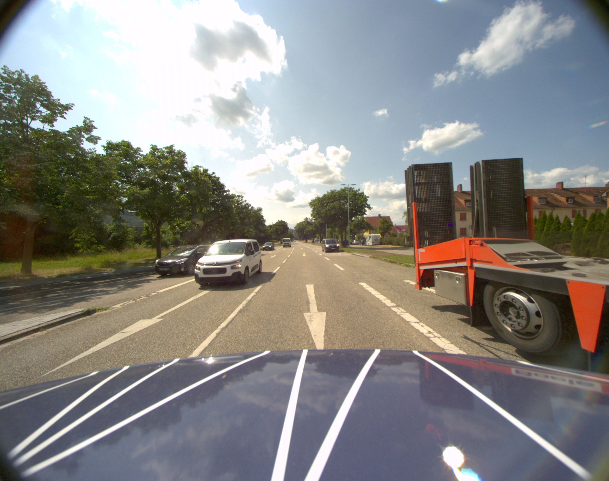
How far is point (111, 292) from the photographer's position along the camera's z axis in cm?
843

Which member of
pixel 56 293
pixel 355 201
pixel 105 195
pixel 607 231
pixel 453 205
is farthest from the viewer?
pixel 355 201

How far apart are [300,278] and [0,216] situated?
513 inches

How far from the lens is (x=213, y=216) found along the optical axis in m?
29.8

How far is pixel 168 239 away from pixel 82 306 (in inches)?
1753

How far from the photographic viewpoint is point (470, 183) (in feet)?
16.6

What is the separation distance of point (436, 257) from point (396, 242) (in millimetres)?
41390

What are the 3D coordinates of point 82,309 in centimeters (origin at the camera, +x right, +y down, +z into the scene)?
(-624, 187, 599)

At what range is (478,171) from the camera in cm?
478

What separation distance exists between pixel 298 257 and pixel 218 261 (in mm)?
14525

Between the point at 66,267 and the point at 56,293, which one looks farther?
the point at 66,267

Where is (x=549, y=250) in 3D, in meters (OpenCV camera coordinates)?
(4.85, 0.16, 4.25)

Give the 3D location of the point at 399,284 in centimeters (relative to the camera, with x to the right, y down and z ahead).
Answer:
(334, 148, 761)

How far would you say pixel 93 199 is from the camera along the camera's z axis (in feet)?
41.2

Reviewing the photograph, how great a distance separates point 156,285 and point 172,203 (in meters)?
11.3

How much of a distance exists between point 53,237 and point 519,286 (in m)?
37.4

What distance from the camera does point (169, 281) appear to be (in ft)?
33.7

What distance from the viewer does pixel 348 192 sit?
40.3 metres

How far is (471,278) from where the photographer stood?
10.1 feet

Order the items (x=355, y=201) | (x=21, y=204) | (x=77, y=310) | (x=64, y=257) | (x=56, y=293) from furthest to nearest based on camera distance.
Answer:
(x=355, y=201)
(x=64, y=257)
(x=21, y=204)
(x=56, y=293)
(x=77, y=310)

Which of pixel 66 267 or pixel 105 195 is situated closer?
pixel 105 195

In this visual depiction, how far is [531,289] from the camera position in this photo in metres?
2.31

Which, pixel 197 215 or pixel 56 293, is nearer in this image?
pixel 56 293
